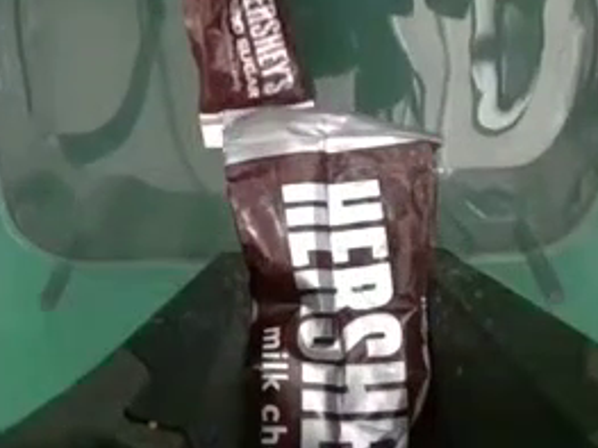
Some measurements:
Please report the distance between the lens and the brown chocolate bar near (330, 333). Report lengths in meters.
0.093
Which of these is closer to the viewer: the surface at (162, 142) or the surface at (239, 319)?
surface at (239, 319)
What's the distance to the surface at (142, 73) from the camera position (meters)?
0.201
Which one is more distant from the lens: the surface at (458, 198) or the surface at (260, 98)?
surface at (458, 198)
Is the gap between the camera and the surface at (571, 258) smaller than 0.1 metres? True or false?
false
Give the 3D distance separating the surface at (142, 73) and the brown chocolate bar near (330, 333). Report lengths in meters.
0.129
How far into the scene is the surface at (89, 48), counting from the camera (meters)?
0.197
